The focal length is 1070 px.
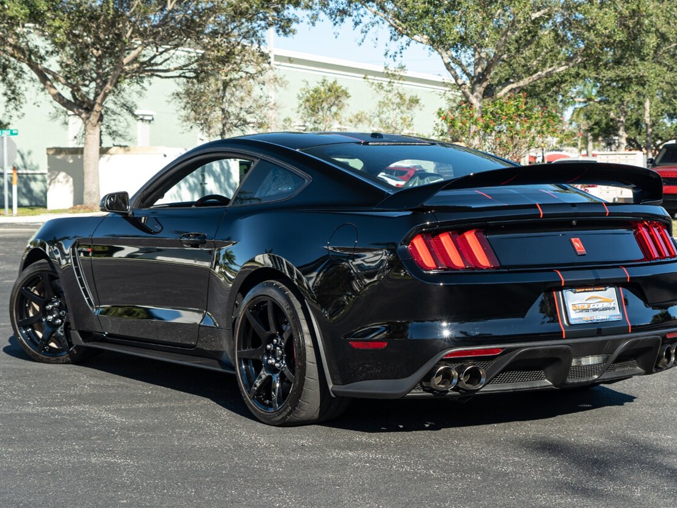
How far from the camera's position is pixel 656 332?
17.2ft

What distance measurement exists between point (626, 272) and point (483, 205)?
850 mm

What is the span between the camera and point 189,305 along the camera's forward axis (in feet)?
19.8

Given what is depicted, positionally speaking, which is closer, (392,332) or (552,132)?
(392,332)

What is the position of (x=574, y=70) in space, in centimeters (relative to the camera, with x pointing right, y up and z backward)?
(861, 668, -3884)

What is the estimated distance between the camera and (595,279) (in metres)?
5.02

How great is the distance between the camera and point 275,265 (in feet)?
17.6

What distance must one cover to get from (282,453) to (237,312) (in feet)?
3.21

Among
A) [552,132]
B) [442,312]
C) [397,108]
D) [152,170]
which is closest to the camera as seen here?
[442,312]

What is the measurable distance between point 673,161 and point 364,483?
76.9 feet

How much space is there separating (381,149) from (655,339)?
1772 millimetres

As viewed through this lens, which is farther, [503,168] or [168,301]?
[168,301]

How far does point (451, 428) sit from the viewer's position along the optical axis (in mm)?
5469

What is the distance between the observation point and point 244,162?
614 cm

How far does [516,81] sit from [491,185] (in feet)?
127

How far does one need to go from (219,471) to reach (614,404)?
2530mm

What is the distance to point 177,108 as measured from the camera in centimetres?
6013

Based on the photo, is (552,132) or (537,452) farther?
(552,132)

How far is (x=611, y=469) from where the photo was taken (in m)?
4.66

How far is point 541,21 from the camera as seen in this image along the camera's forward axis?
3594cm

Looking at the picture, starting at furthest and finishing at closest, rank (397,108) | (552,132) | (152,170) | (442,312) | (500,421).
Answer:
1. (397,108)
2. (152,170)
3. (552,132)
4. (500,421)
5. (442,312)

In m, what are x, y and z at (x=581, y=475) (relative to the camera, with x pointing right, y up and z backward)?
(1.05, -0.95, -4.57)

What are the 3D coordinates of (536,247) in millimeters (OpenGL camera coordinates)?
(922, 29, -4958)
